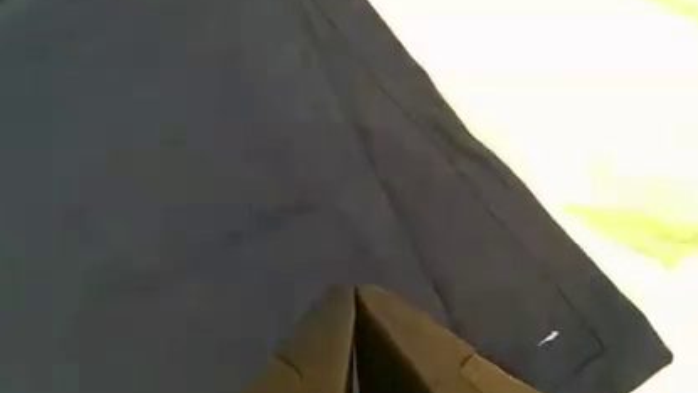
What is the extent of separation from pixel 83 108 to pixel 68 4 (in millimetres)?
37

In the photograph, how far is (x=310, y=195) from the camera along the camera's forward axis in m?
0.173

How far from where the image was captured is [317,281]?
0.558ft

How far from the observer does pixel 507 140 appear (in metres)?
0.178

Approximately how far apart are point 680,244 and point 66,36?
208 millimetres

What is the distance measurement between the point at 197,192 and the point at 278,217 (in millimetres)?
27

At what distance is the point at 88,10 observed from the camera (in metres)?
0.178

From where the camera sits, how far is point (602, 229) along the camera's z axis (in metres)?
0.176

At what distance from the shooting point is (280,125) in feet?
0.572

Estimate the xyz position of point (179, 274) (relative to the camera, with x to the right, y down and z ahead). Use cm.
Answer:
(-5.5, 2.5, 16.9)

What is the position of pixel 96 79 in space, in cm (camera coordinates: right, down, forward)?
(-8.4, -3.9, 17.5)

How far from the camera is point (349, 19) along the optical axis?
0.181 m

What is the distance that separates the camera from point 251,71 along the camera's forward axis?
0.176 meters

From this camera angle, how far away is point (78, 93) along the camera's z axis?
0.572ft

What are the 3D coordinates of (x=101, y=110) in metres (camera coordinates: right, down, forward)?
(-0.082, -0.029, 0.174)

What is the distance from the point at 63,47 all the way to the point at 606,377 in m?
0.204

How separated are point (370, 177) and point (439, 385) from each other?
113mm

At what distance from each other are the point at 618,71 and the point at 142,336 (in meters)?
0.172
